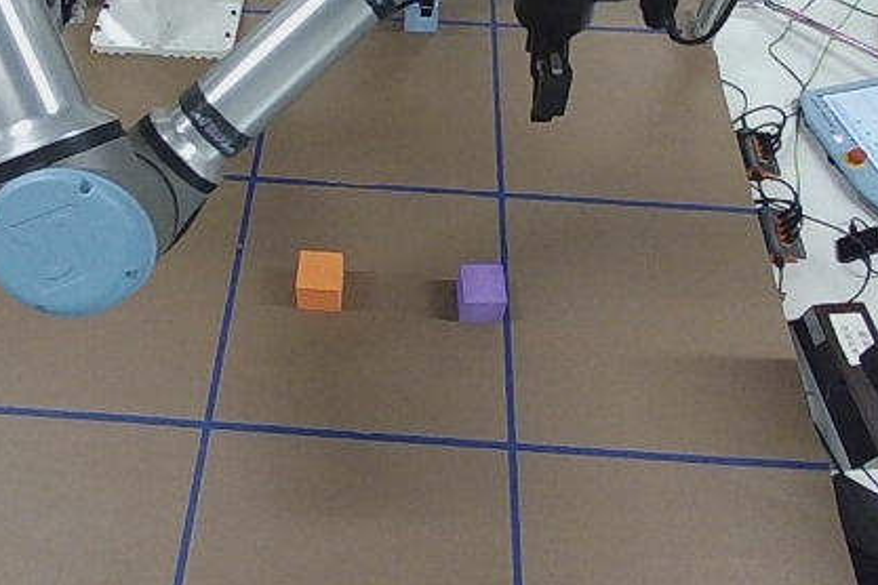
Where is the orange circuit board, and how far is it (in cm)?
(782, 226), 127.6 cm
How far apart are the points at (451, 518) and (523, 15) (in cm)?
60.8
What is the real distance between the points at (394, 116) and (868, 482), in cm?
86.1
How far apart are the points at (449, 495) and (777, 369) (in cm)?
48.9
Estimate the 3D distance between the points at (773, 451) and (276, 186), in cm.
78.5
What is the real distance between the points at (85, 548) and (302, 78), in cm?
63.4
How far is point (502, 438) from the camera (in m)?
1.008
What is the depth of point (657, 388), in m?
1.048
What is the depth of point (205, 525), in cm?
94.5
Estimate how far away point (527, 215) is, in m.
1.215
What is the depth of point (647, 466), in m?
0.988
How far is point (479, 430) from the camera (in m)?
1.016
